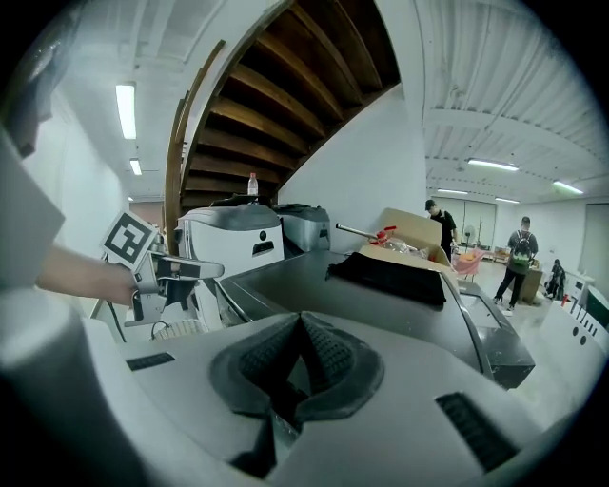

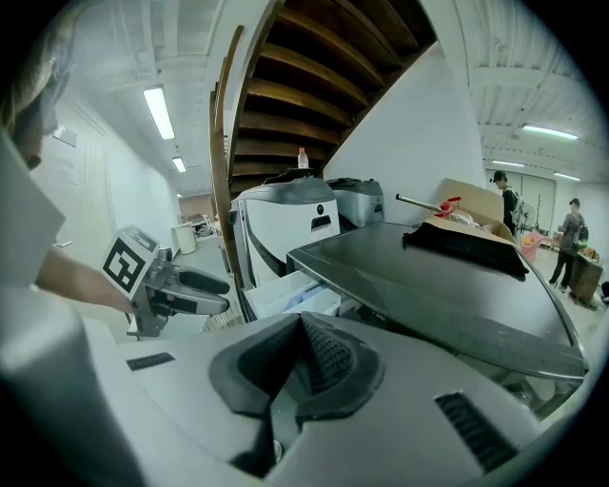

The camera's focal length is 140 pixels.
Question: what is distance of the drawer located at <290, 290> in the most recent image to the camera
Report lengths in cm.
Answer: 32.1 centimeters

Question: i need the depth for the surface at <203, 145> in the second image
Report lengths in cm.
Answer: 245.0 centimeters

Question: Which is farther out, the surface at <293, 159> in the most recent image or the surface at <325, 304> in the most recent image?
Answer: the surface at <293, 159> in the most recent image

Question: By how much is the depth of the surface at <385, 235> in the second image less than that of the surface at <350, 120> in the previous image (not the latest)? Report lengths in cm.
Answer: 80.0 centimeters

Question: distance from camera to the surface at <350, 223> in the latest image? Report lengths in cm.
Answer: 115.2 centimeters

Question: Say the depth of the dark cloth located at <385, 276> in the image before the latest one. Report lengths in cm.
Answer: 39.6 centimeters

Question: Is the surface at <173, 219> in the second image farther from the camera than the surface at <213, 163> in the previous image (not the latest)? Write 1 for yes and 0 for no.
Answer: 1

